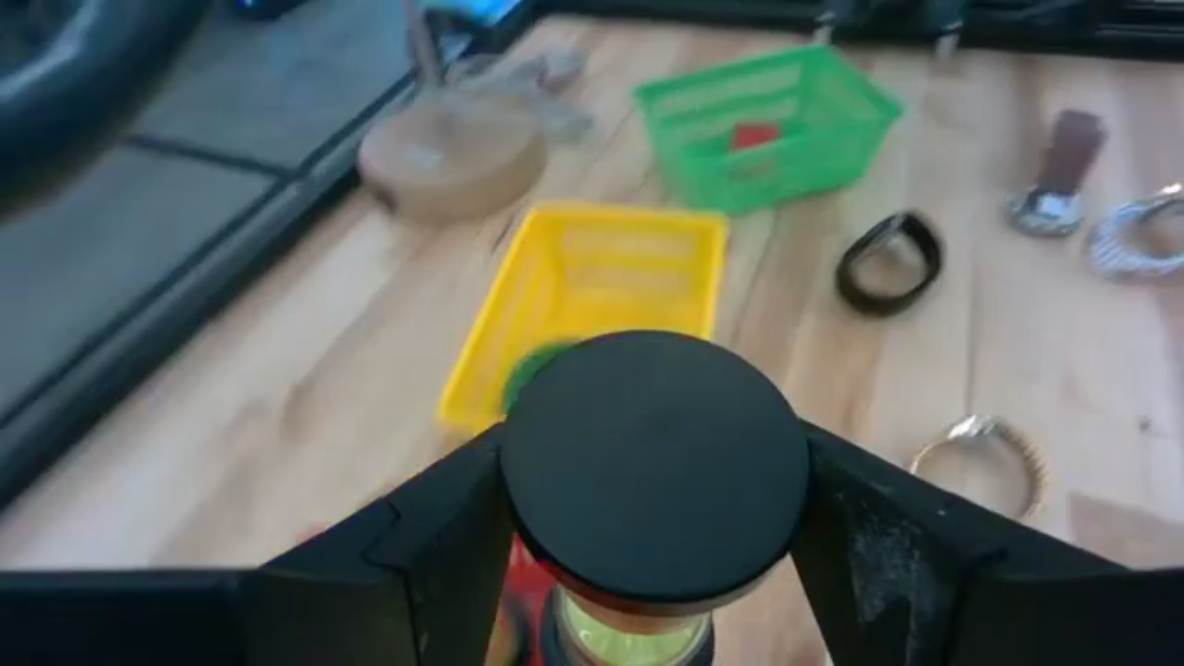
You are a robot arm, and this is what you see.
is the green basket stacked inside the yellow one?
No, they're separate.
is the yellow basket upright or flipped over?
The yellow basket is upright with its open side facing up.
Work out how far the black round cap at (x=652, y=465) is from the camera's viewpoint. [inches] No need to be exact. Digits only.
3
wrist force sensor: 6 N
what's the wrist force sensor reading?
6 N
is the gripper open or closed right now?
It's closed around an object with a round black top.
